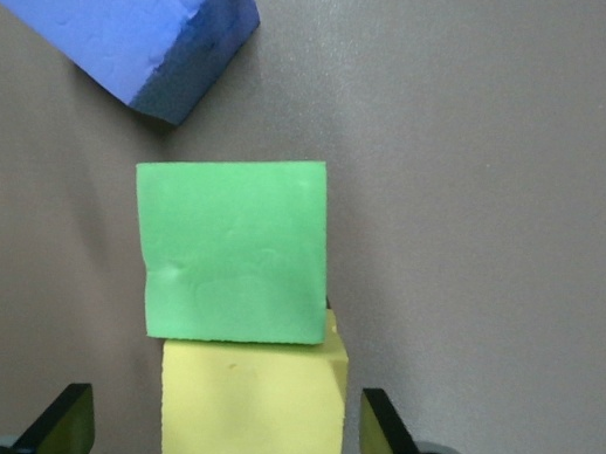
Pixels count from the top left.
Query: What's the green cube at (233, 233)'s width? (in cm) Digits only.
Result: 5.9
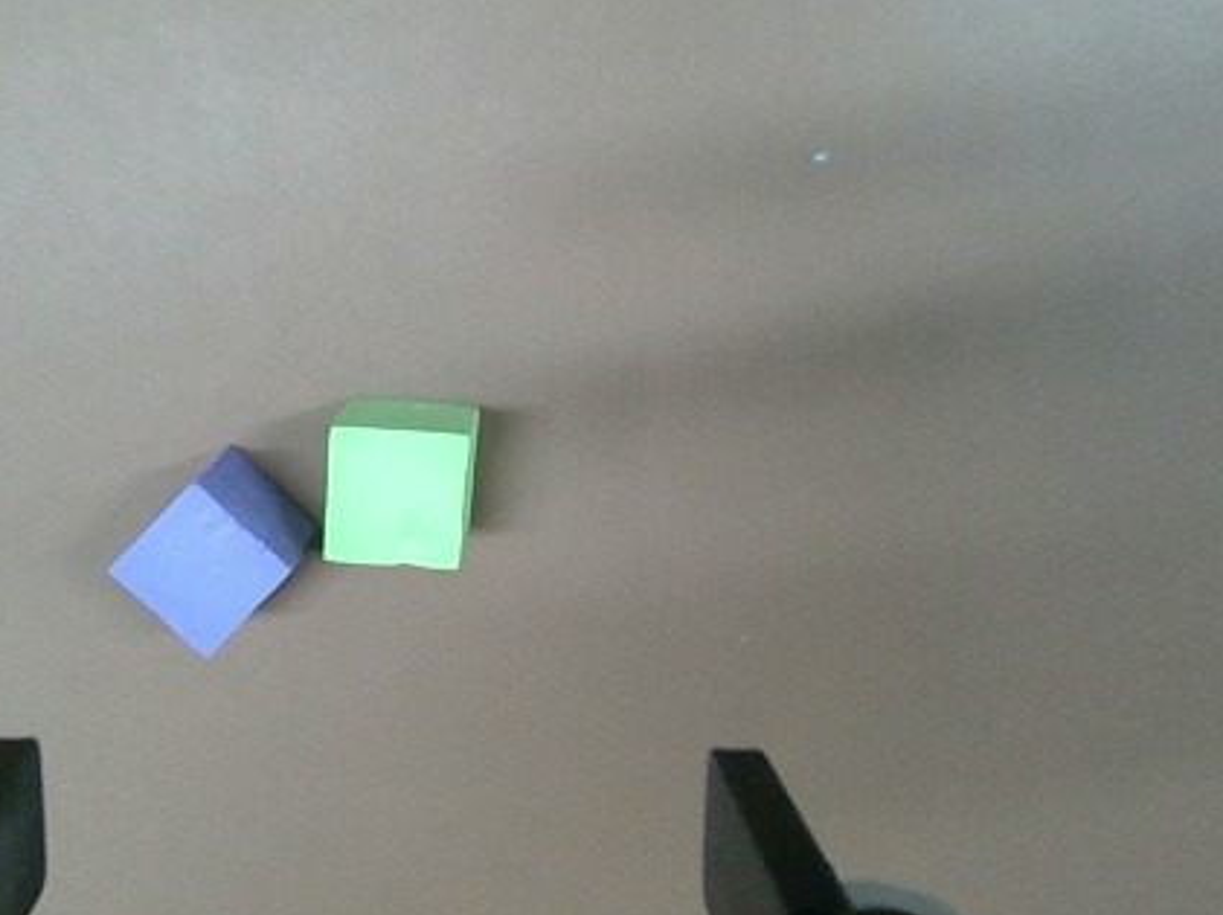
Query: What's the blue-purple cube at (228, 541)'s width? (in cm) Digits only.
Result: 7.9
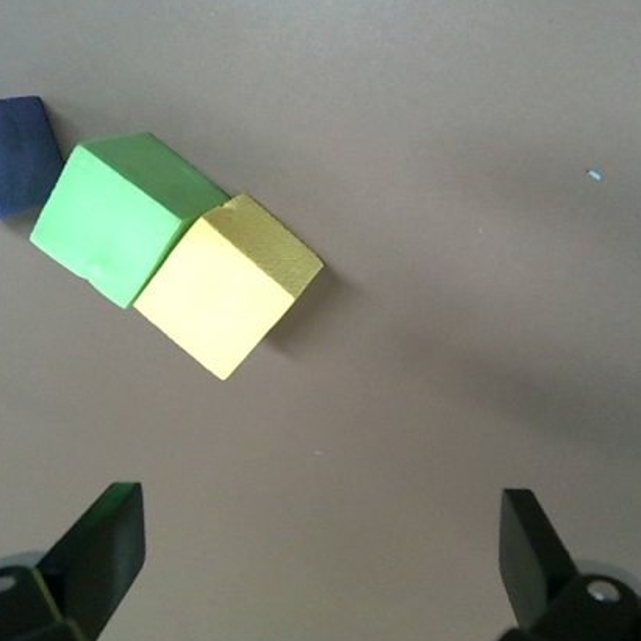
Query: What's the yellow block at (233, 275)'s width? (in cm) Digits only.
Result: 5.8
